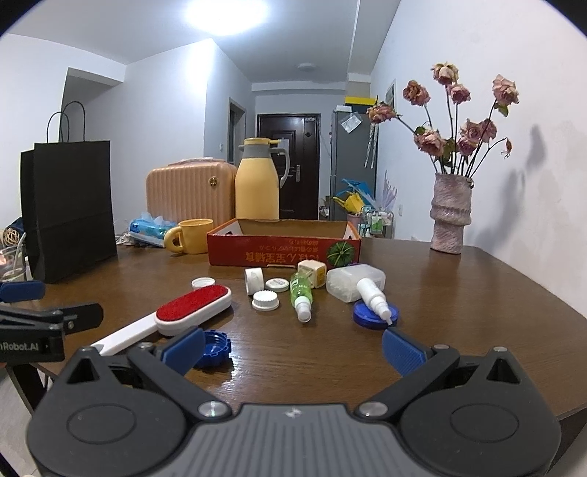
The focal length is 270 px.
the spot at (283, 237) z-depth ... 0.553 metres
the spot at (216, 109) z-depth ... 2.931 metres
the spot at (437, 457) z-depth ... 0.037 metres
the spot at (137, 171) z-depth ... 2.921 metres
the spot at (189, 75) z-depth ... 2.495 metres
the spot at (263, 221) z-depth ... 0.776 metres
